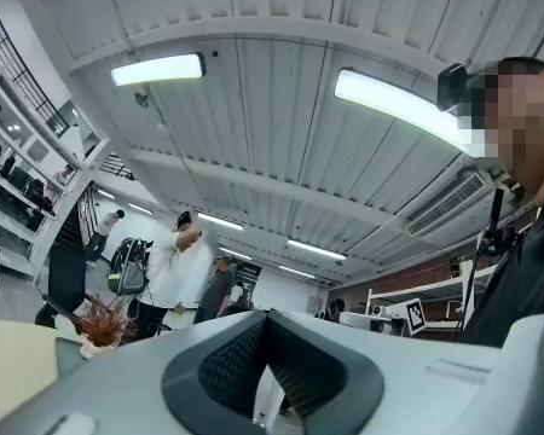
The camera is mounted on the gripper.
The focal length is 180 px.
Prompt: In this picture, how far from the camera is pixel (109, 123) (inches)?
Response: Somewhere near 92.6 in.

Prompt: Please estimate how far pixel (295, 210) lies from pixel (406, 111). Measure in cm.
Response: Estimated: 242.7 cm.

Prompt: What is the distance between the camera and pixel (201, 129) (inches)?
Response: 86.7 in, roughly.

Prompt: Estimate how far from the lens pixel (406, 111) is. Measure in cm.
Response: About 94.4 cm from the camera.

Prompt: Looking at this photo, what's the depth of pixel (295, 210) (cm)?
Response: It's 326.0 cm away.

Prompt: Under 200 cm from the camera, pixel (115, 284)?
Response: yes

